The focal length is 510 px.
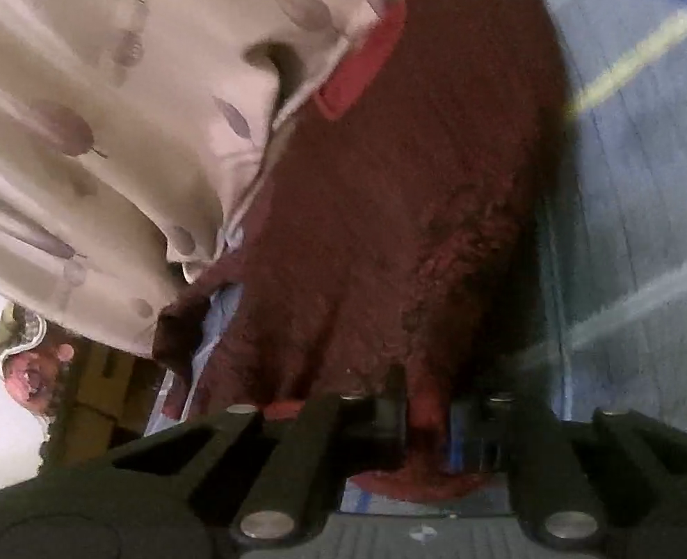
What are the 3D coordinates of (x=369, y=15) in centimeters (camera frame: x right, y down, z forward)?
(2.5, -33.3, 59.8)

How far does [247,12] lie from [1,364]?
137.6 centimetres

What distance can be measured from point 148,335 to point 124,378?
15.0cm

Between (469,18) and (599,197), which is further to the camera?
(469,18)

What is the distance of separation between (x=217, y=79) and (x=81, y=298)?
2.922 feet

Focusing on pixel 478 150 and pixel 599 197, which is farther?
pixel 478 150

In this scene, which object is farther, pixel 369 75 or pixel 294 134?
pixel 294 134

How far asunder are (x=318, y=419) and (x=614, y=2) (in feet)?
0.881

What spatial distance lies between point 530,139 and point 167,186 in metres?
0.740

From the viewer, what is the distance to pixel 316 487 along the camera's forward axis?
0.224ft

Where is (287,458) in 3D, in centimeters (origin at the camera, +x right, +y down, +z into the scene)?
(-0.9, 2.7, 7.6)

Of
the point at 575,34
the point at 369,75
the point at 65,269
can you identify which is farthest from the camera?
the point at 65,269

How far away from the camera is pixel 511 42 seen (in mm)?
275

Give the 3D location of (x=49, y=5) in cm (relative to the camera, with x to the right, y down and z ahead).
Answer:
(-49.5, -42.2, 65.4)

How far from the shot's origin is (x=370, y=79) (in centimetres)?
47.7

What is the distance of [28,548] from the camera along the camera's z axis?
1.94 inches

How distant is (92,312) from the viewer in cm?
136.5

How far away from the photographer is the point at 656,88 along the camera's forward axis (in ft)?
0.593

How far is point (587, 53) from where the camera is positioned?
0.761 ft

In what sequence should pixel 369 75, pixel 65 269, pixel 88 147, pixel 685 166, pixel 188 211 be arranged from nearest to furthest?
pixel 685 166
pixel 369 75
pixel 88 147
pixel 188 211
pixel 65 269

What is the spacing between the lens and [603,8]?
0.232 metres

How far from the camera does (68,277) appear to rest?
1.324 meters

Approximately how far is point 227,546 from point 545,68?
0.871ft
